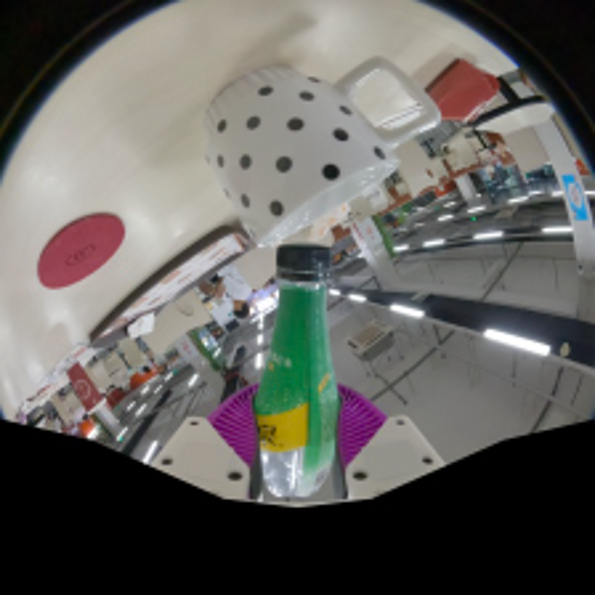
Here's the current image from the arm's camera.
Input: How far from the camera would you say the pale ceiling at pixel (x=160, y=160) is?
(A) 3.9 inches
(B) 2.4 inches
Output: (A)
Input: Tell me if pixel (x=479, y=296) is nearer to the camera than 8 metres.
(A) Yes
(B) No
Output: (A)
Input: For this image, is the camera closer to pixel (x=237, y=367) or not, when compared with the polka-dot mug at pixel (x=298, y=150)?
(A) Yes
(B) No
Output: (B)
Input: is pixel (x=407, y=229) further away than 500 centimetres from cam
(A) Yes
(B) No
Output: (A)
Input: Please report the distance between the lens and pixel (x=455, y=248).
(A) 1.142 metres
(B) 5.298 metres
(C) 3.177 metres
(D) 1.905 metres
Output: (B)
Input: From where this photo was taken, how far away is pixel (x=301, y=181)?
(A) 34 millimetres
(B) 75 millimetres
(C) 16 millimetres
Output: (B)
